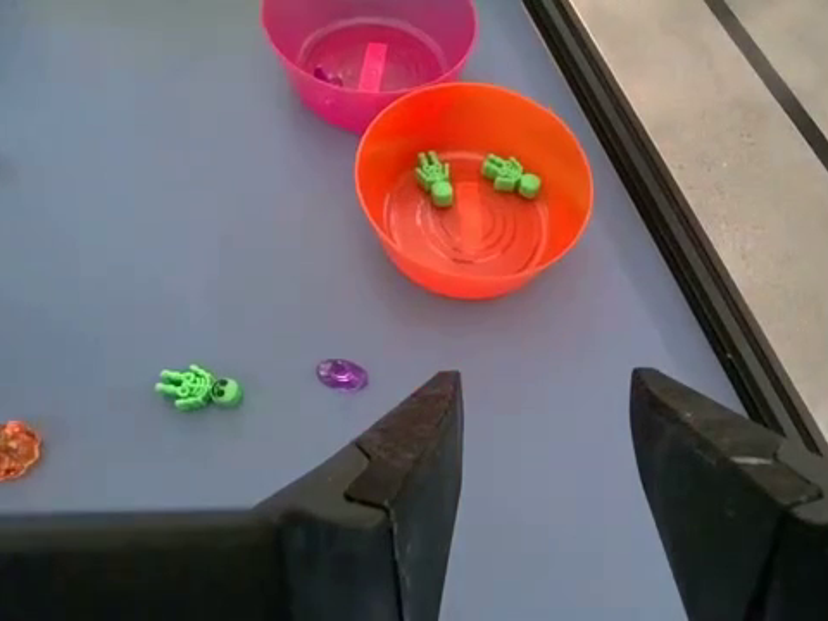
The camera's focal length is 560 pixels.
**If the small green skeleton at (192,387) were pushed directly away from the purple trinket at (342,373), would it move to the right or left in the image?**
left

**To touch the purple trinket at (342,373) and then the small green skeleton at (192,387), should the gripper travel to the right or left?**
left

